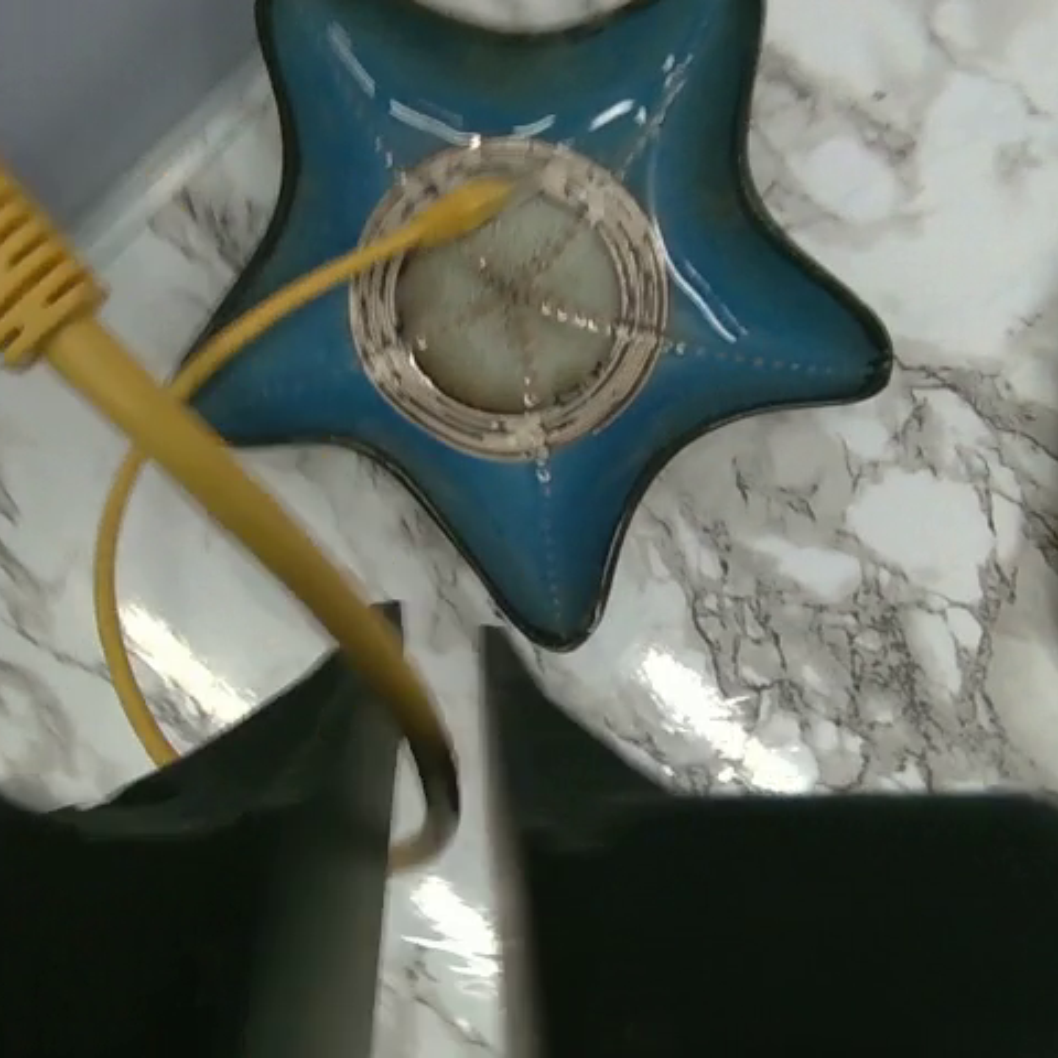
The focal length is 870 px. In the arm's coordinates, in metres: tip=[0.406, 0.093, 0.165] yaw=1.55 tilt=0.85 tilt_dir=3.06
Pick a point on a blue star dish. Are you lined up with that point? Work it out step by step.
Blue star dish: at (386, 82)
Going straight down, the gripper lands at: (423, 582)
Gap right in the image ≈ -0.010 m
Gap up in the image ≈ 0.154 m
Image right, in the arm's axes = (cos(yaw), sin(yaw)) = (cos(1.55), sin(1.55)) = (0.021, 1.000)
Image up, in the arm's axes = (-sin(yaw), cos(yaw)) = (-1.000, 0.021)
Move = gap right × image right + gap up × image up = -0.010 × (0.021, 1.000) + 0.154 × (-1.000, 0.021) = (-0.154, -0.007) m
Target = tip + move = (0.406, 0.093) + (-0.154, -0.007) = (0.252, 0.086) m
Distance to move = √((-0.154)² + (-0.007)²) = 0.154 m
Lined up (within 0.02 m)? 0.154 ≥ 0.02, so no
